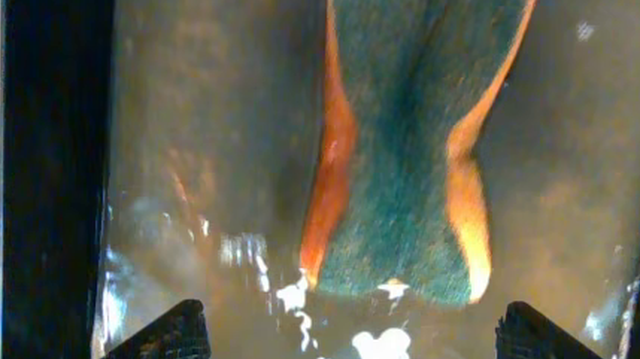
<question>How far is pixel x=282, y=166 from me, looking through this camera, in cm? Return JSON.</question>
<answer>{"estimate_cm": 15.4}</answer>
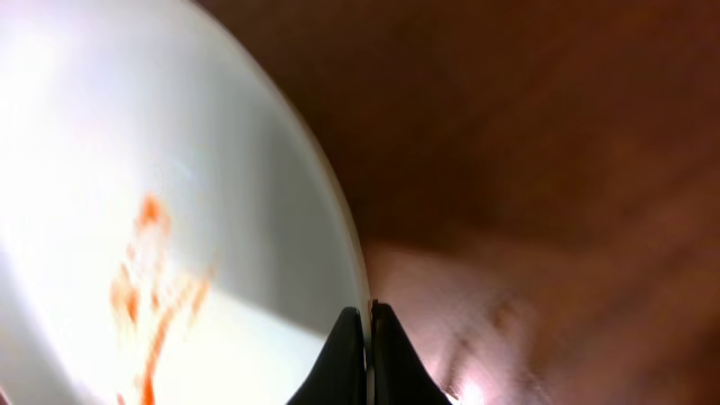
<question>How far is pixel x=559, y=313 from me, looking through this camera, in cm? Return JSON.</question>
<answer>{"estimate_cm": 12.2}</answer>
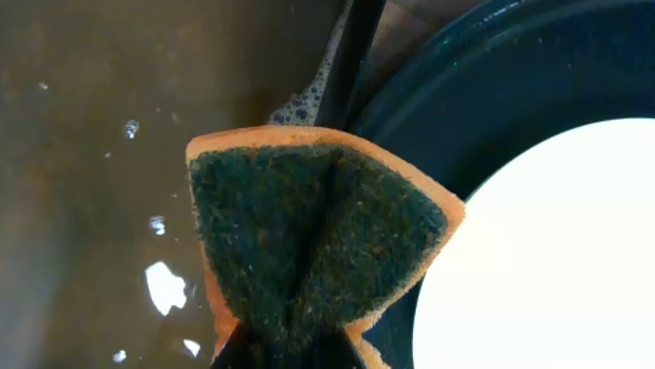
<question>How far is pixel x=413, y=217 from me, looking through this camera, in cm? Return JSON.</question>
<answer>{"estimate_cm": 8.5}</answer>
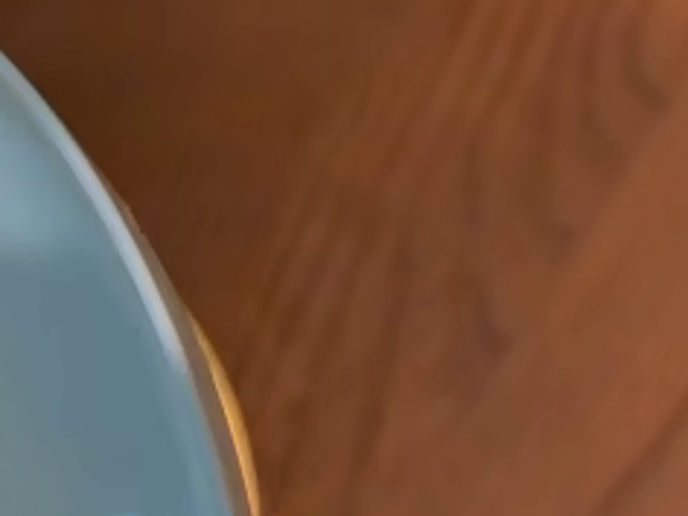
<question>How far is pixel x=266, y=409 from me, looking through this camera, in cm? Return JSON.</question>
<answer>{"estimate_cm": 24.7}</answer>
